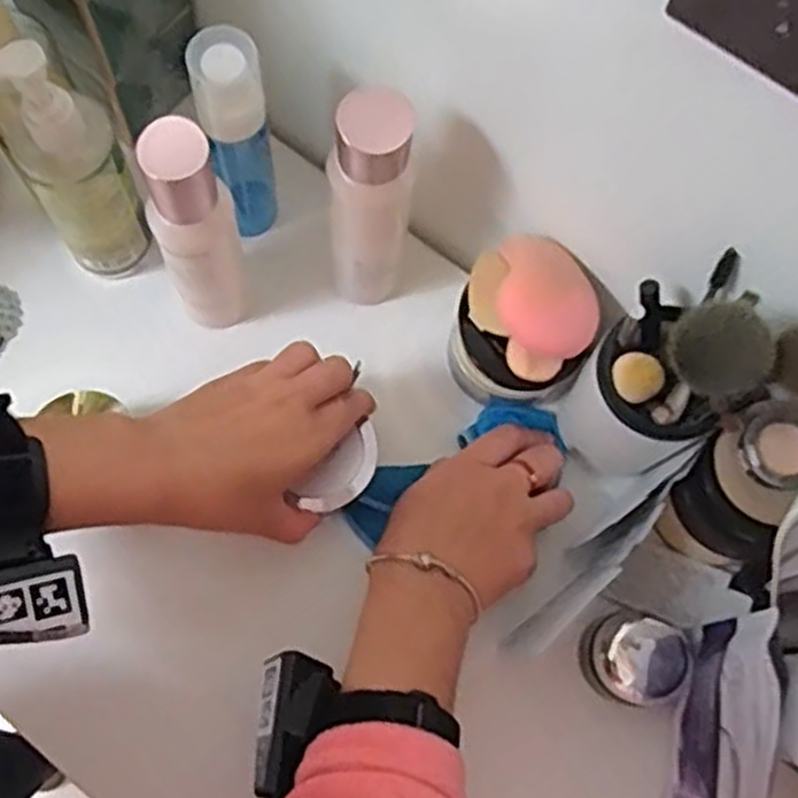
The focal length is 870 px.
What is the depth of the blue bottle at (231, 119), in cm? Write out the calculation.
Edge pixels: (216, 26), (256, 237)
Actual size ≈ 12.5 cm
Apparent size = sqrt((256 - 216)^2 + (237 - 26)^2) = 215 px
Depth = focal length * actual size / apparent size = 870 * 12.5 / 215 = 50.6 cm
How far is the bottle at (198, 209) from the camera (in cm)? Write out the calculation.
Edge pixels: (156, 119), (238, 324)
Actual size ≈ 12.1 cm
Apparent size = sqrt((238 - 156)^2 + (324 - 119)^2) = 221 px
Depth = focal length * actual size / apparent size = 870 * 12.1 / 221 = 47.6 cm
